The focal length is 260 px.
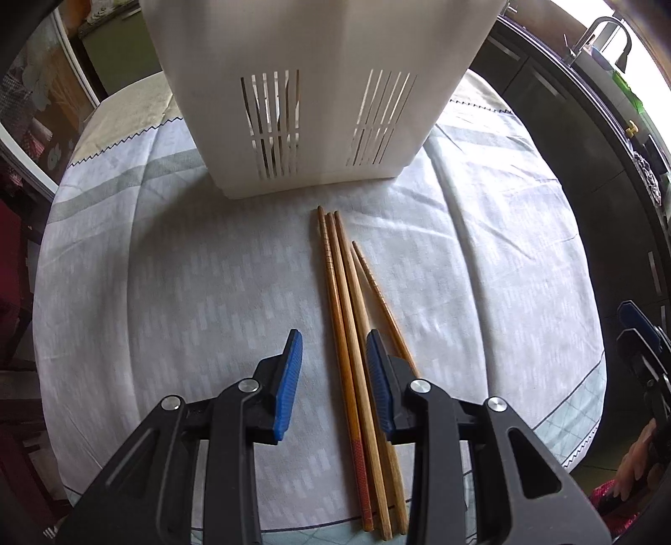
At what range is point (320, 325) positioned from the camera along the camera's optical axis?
0.149 meters

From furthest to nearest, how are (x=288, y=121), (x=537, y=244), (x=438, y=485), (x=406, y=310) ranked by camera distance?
(x=537, y=244) → (x=406, y=310) → (x=288, y=121) → (x=438, y=485)

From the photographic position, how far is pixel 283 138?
4.63 inches

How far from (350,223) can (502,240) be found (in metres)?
0.131

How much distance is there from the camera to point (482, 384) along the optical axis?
0.149 meters

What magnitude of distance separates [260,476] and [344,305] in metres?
0.122

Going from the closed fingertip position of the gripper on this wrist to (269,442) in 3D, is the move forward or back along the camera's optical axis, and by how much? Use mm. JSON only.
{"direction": "back", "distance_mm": 65}

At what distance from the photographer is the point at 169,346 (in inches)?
5.28

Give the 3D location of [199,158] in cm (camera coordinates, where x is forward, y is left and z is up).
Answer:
(17.2, 10.7, 9.4)

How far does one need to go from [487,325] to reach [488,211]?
96 millimetres

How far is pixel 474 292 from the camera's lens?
166 millimetres

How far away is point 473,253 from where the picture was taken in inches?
6.83

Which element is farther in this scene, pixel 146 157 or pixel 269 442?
pixel 146 157

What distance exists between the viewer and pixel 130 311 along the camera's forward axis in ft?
0.444

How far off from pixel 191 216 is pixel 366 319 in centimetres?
13.6

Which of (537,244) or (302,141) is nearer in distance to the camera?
(302,141)

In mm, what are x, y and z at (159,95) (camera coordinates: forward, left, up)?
(193, 201, 208)

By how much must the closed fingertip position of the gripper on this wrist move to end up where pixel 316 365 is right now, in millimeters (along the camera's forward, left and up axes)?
(12, 10, -18)

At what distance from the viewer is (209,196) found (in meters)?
0.164

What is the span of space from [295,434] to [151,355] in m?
0.104

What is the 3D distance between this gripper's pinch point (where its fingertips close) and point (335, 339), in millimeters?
17

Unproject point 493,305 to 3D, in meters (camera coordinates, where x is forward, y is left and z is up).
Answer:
(0.164, -0.118, -0.023)

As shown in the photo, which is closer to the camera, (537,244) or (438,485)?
(438,485)

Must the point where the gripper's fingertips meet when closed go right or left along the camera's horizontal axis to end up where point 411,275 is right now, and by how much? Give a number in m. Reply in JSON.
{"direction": "right", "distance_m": 0.051}

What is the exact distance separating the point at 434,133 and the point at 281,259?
183 mm

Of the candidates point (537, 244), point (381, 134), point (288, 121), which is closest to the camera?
point (288, 121)

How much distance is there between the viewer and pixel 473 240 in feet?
0.578
